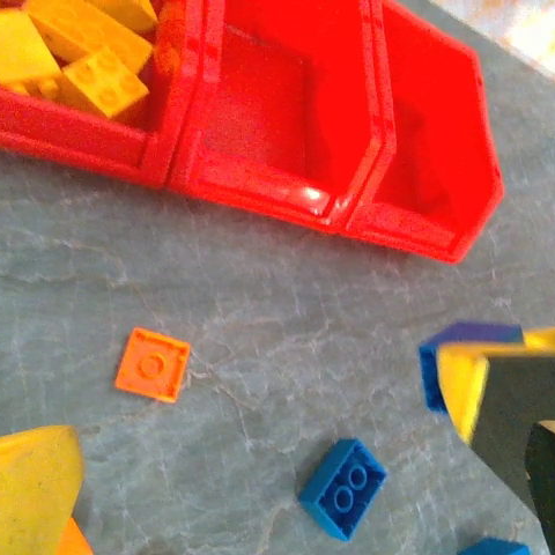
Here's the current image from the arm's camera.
### Does moving the orange flat square rightward, as the camera sees it, eat into the gap between it and the loose blue lego at (342, 488)?
Yes

### To reach the loose blue lego at (342, 488) starting at the orange flat square, which would be the wrong way to move in the image, left or right?
Left

### Plotting raw top-origin pixel (x, y) centers on a standard y-up chart, which point sits nearer the chart's bottom, the loose blue lego at (342, 488) or the orange flat square?
The orange flat square

